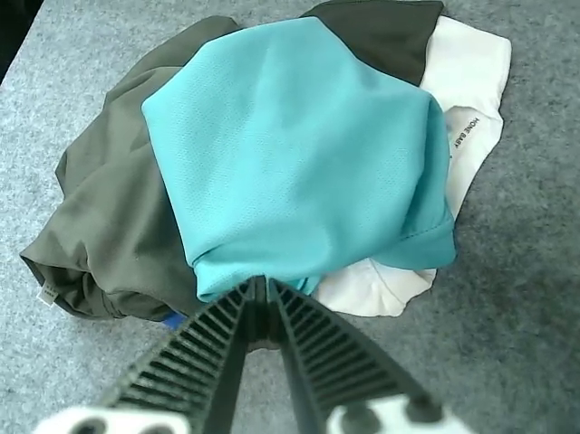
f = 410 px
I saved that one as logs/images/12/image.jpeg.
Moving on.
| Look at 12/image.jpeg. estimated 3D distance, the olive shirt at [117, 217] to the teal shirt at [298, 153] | 11.3 cm. |
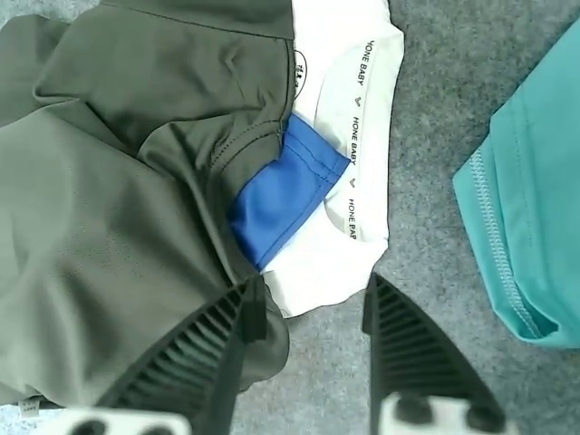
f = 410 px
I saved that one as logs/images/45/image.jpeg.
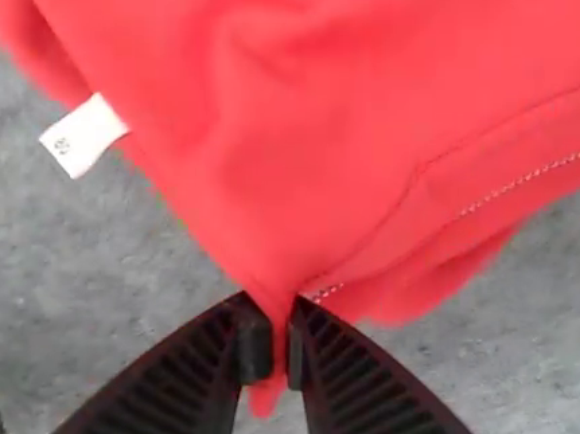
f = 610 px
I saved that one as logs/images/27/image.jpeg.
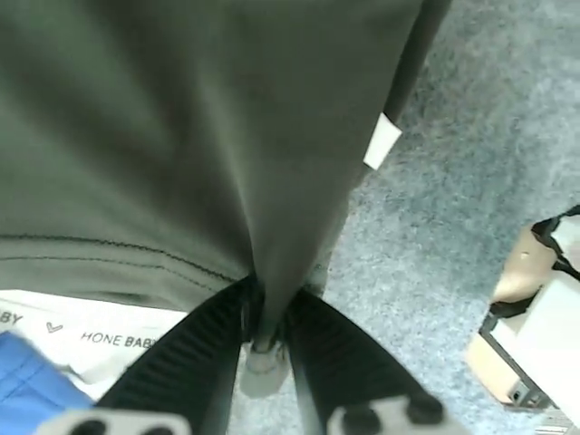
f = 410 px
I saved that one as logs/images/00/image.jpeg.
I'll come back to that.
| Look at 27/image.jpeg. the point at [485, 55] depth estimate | 16.0 cm. |
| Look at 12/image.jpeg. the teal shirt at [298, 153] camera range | 19.9 cm. |
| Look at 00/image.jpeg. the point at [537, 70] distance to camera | 14.8 cm. |
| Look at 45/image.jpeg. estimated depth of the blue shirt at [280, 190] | 24.5 cm. |
